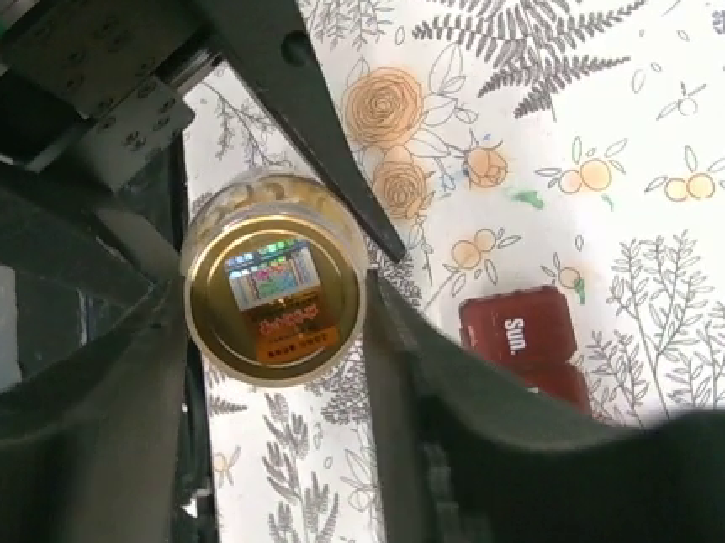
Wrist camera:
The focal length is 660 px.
How far is the gold lid at x=239, y=316 from my fingertips?
Answer:
1.2 cm
